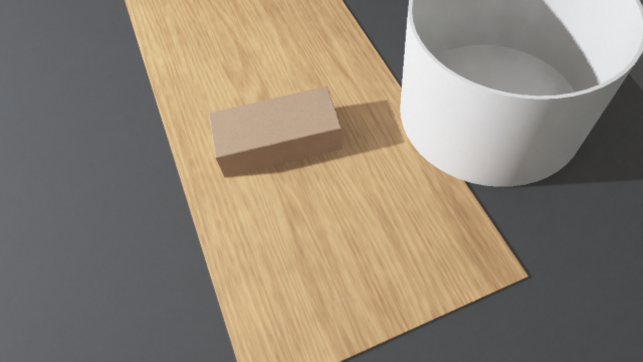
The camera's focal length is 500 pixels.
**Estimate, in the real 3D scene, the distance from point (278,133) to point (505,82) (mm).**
277 mm.

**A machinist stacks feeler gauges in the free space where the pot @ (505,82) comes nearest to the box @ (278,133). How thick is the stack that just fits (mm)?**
75 mm.

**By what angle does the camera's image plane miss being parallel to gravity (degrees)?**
59 deg.

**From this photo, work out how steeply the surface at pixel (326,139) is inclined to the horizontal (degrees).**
90 deg.

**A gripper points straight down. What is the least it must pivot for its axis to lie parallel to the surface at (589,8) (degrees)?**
1 deg.

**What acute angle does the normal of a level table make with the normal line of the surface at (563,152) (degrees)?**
89 deg.

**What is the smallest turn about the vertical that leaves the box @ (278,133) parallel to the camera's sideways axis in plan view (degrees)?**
13 deg.

